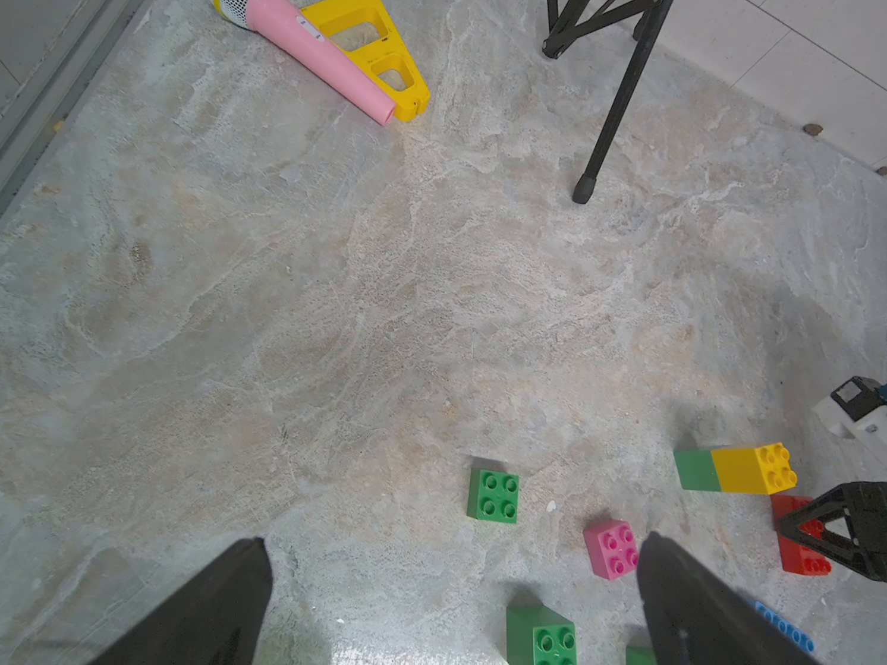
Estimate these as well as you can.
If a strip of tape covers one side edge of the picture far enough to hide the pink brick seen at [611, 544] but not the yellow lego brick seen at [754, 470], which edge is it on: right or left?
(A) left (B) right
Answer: A
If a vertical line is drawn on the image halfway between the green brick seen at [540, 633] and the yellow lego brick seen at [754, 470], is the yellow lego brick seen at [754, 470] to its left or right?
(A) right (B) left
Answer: A
